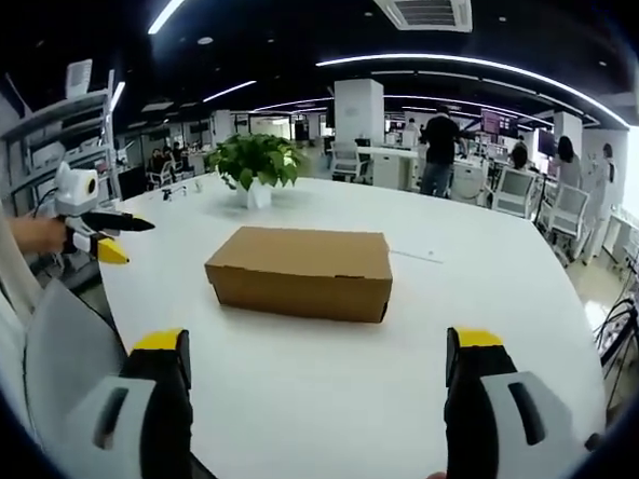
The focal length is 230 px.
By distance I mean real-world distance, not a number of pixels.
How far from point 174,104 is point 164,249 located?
6528 mm

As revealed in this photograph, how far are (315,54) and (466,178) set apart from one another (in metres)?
3.498

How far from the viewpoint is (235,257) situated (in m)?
0.362

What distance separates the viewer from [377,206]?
2.796 feet

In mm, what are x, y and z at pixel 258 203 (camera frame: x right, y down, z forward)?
(-240, -142, 867)

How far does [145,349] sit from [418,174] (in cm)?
330.5

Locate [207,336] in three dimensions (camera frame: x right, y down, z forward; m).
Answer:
(-0.179, 0.157, 0.312)

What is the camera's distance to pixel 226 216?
2.653ft

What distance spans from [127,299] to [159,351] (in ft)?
1.548

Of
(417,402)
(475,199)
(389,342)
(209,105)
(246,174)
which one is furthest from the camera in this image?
(209,105)

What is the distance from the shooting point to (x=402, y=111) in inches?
209.22

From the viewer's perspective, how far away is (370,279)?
30.5 cm

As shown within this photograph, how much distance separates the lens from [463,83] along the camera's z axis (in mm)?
3616

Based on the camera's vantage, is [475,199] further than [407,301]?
Yes

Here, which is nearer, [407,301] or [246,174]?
[407,301]

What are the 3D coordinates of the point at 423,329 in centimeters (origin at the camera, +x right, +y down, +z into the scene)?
(16.8, 14.6, 31.9)

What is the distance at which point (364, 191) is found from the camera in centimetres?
105.3

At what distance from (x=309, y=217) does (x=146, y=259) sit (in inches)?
21.40

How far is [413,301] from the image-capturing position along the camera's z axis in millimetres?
382

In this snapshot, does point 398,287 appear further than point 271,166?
No

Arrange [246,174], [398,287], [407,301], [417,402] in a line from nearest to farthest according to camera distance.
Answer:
1. [417,402]
2. [407,301]
3. [398,287]
4. [246,174]

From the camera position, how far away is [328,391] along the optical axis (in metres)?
0.239

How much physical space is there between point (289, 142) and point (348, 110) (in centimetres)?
517.4
